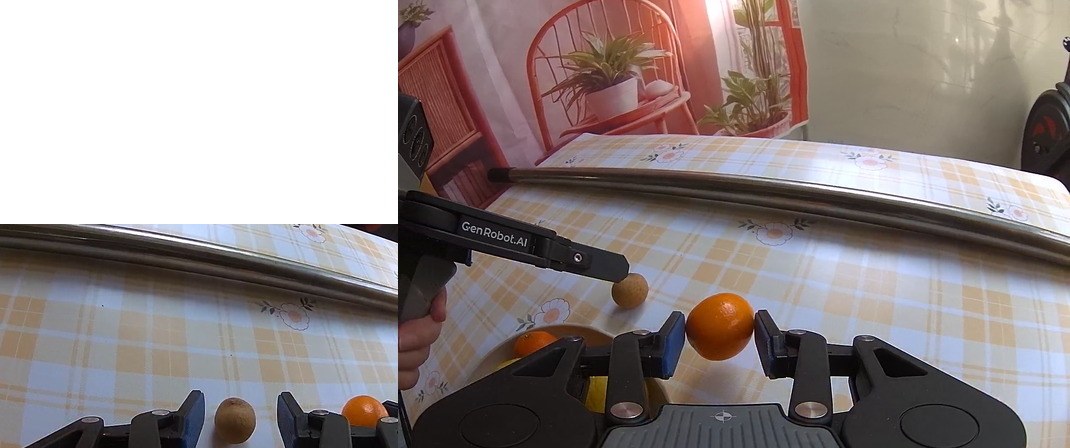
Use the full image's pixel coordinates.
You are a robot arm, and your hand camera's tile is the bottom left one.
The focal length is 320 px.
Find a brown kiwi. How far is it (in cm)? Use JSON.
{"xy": [235, 420], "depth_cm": 18.1}
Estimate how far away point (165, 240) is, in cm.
23.7
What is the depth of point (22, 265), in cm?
20.1
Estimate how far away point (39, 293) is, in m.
0.196
